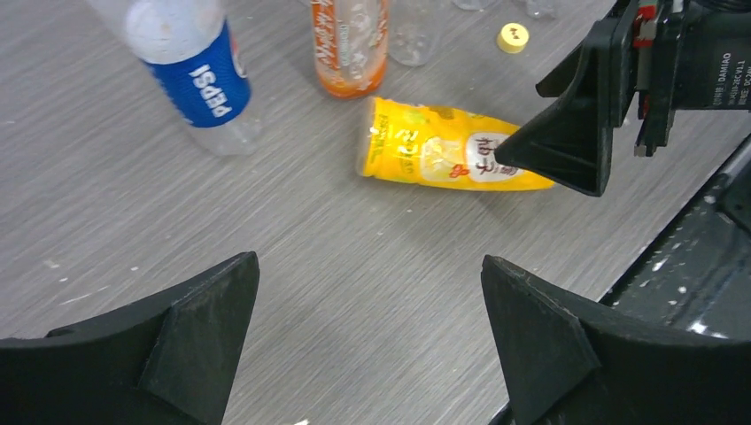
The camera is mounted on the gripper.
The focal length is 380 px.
Q1. If the hand sits mid-frame, which side of it, right or left, has more room to spare because of the yellow cap @ [512, 39]?
A1. Left

Q2. Would it be false to say the bottle @ [173, 31] is to the right of the yellow cap @ [512, 39] from the camera's view?
A2. Yes

Q3. From which side should air be blown at the bottle @ [173, 31] to move it toward the photo's middle, right or left?
A3. Left

